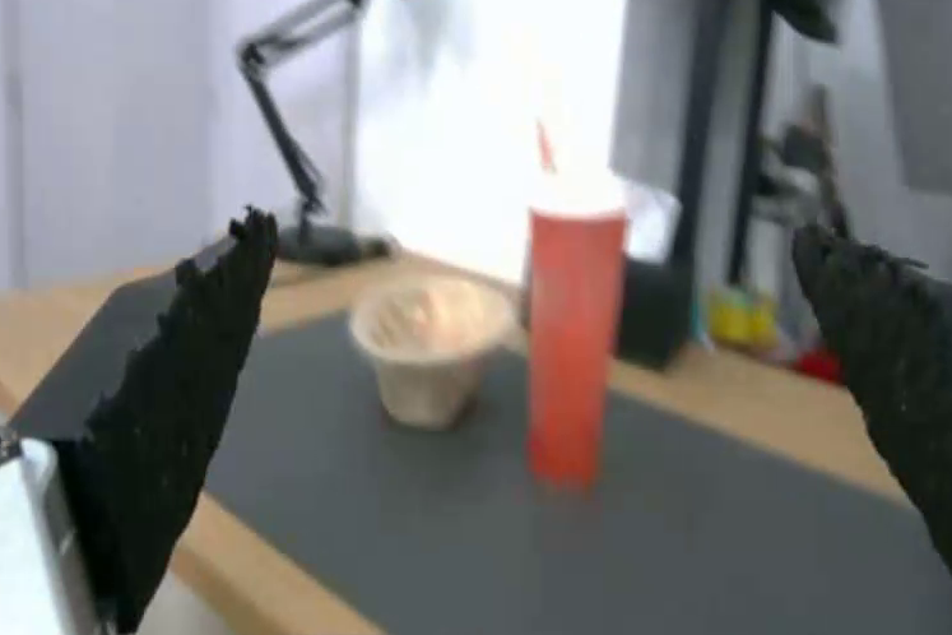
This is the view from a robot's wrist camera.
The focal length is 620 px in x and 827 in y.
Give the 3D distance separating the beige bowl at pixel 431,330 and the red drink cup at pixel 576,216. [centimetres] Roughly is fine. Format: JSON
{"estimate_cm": 27}

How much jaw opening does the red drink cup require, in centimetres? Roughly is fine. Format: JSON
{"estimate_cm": 7}

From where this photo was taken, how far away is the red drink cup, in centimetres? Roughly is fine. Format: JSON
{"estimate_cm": 46}

